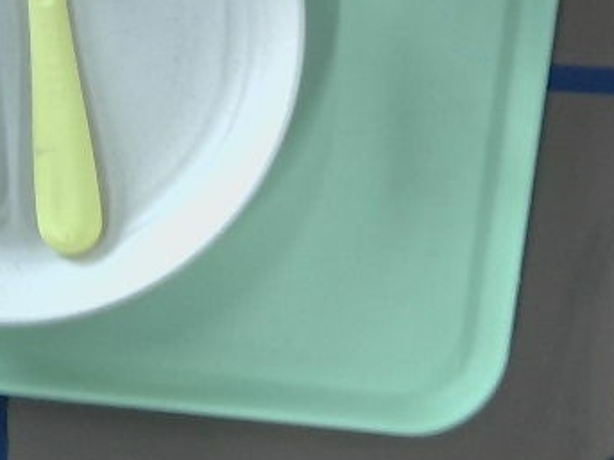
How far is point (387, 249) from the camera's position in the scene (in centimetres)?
31.3

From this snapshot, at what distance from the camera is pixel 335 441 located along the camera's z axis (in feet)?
1.062

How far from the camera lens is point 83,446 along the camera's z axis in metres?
0.318

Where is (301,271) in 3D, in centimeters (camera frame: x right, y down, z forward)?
(-0.2, 1.5, 31.2)

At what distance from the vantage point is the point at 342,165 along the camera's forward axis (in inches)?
12.18

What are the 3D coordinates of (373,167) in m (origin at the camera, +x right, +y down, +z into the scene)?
(0.025, -0.023, 0.310)

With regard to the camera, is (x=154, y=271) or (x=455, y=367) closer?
(x=154, y=271)

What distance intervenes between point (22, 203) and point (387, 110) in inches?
5.46

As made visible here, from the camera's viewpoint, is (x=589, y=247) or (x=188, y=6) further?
(x=589, y=247)

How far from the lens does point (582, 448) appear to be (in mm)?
331

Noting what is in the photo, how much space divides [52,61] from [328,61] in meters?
0.099

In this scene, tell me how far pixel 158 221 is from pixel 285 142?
0.180ft

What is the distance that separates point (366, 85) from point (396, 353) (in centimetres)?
10.2

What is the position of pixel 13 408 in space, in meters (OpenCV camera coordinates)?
(-0.111, 0.067, 0.314)

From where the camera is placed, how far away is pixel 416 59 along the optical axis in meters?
0.306

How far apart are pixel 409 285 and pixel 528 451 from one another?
0.082 meters

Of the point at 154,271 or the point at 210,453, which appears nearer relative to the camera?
the point at 154,271

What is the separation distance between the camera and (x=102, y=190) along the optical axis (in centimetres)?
30.2

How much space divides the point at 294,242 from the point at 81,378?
0.306 ft

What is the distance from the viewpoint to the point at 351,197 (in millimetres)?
311

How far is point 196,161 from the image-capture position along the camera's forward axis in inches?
11.82
